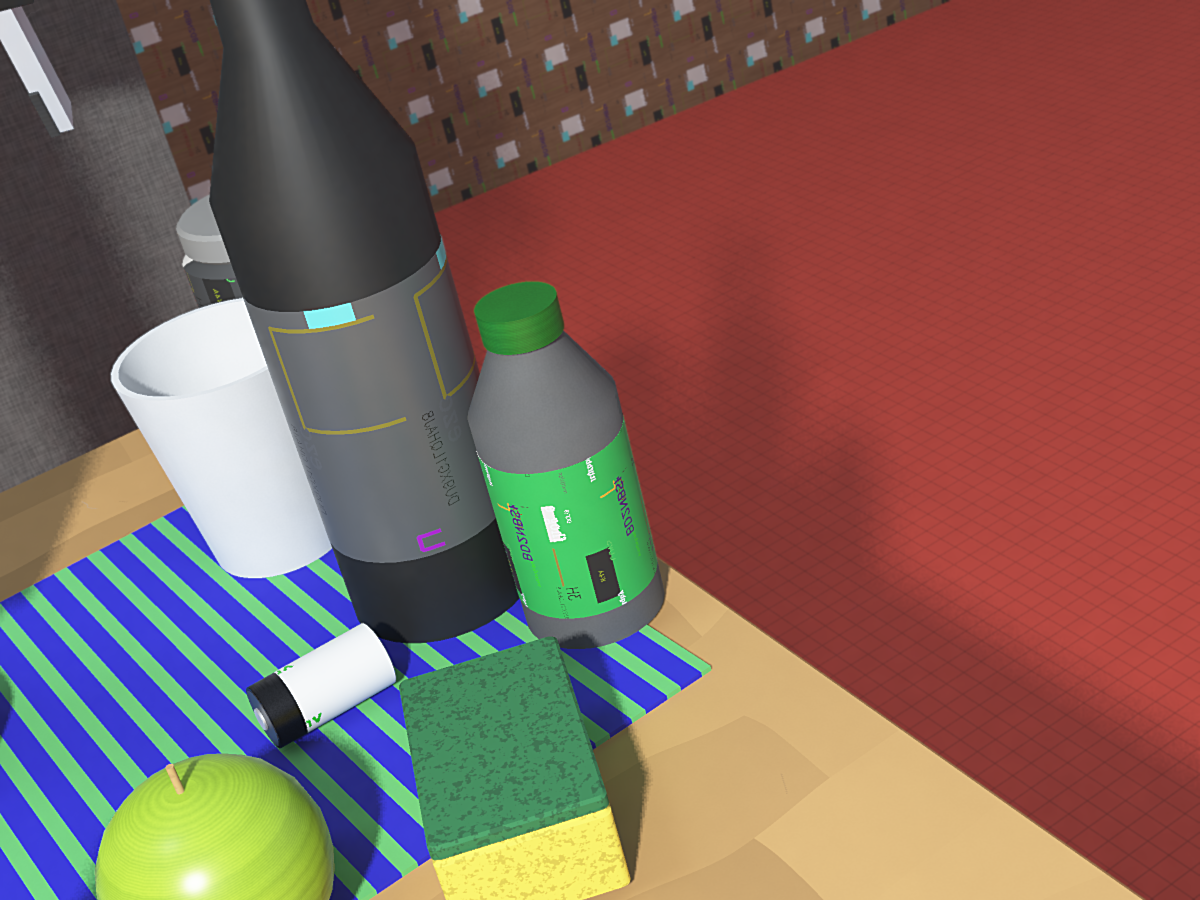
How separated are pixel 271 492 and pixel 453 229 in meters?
2.696

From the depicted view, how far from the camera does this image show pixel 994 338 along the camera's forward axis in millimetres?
2581

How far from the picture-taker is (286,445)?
70.9 centimetres

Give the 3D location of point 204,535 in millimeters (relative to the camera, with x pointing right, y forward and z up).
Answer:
(-171, 742, -37)

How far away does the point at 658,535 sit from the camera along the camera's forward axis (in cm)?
232.6

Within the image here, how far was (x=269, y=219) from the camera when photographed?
22.96 inches

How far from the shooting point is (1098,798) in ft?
5.770

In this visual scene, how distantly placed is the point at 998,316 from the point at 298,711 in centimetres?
215.3

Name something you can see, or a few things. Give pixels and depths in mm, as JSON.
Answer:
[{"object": "sponge", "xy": [510, 780], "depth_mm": 537}, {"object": "bottle", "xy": [561, 475], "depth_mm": 611}]

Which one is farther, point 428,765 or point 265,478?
point 265,478

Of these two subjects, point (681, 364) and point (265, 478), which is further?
point (681, 364)

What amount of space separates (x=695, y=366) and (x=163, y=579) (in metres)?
1.982

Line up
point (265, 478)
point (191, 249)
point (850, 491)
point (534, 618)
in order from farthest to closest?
1. point (850, 491)
2. point (191, 249)
3. point (265, 478)
4. point (534, 618)

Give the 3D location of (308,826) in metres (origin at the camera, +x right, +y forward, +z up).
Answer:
(-0.090, 0.529, -0.116)

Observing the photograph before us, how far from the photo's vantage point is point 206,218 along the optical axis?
2.656 feet

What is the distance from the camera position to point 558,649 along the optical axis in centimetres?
58.9

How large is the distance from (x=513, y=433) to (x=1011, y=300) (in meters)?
2.181

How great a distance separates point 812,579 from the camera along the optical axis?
2171mm
